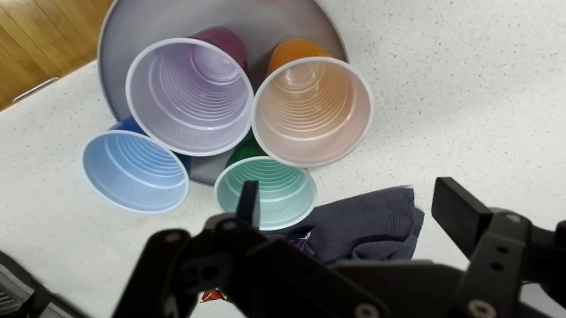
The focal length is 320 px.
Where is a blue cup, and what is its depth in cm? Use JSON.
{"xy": [136, 171], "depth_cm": 32.6}
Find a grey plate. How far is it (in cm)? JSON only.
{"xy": [144, 21], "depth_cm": 31.4}
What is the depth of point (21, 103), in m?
0.37
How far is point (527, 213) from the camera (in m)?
0.47
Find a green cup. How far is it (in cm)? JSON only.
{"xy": [288, 187], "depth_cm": 33.7}
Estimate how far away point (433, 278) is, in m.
0.09
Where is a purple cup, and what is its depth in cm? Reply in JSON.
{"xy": [189, 92], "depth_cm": 31.3}
